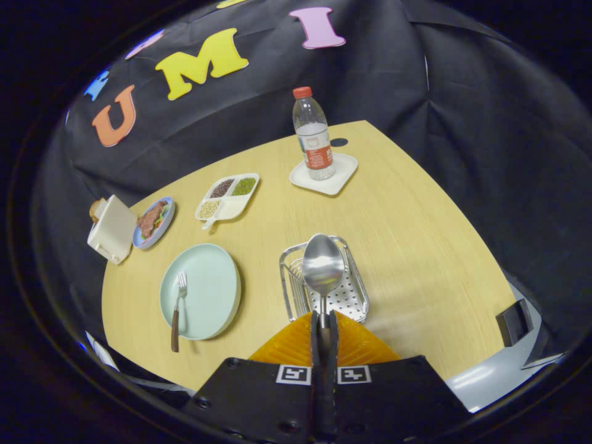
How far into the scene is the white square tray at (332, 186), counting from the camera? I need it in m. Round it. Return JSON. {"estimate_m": 0.40}
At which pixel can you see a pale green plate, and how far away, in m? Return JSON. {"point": [212, 289], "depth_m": 0.32}
